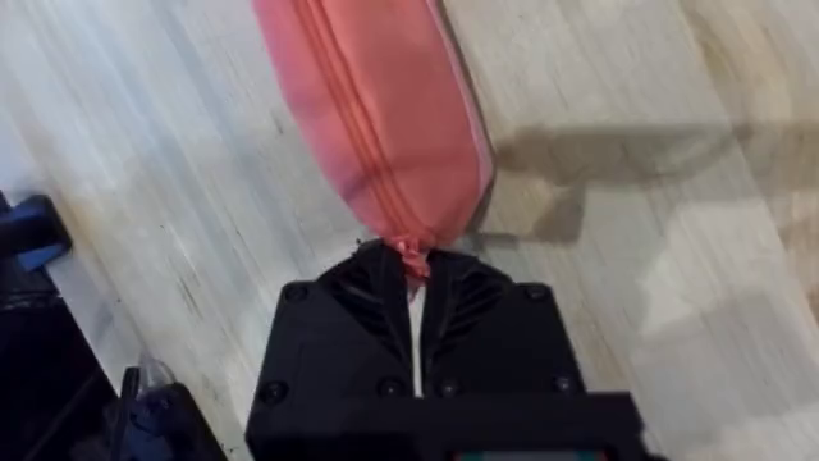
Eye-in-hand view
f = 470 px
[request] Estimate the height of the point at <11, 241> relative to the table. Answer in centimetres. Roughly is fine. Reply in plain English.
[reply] Relative to the table, the height of the point at <11, 241> is 3cm.
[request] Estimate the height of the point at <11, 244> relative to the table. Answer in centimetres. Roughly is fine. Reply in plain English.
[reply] The point at <11, 244> is 3cm above the table.
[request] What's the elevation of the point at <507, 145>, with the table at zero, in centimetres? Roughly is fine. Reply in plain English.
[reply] Measured up from the table, the point at <507, 145> is at 0cm.
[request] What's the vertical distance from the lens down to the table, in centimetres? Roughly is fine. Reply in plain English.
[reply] The camera is 25cm above the table.
